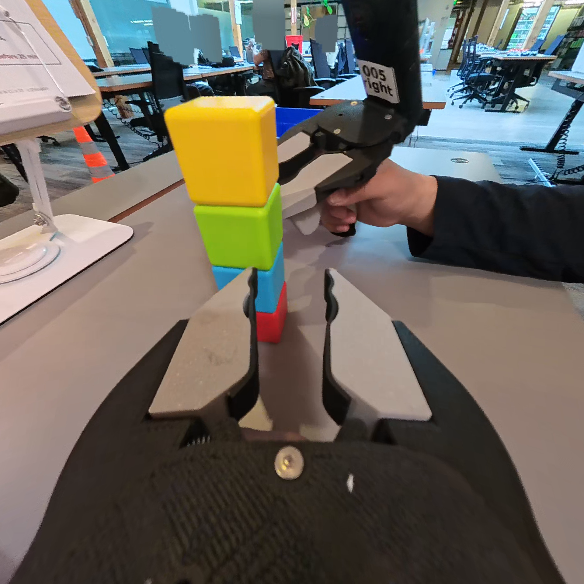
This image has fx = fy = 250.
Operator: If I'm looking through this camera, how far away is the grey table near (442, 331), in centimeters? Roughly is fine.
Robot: It's roughly 22cm from the lens.
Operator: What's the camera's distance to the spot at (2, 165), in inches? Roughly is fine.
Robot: Its depth is about 119in.
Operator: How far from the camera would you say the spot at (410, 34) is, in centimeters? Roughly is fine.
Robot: 16cm.
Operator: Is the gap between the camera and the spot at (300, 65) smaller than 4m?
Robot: Yes.
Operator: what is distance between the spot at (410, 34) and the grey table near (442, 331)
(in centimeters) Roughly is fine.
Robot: About 22cm apart.
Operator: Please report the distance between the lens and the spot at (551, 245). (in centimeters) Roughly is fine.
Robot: It's 24cm away.
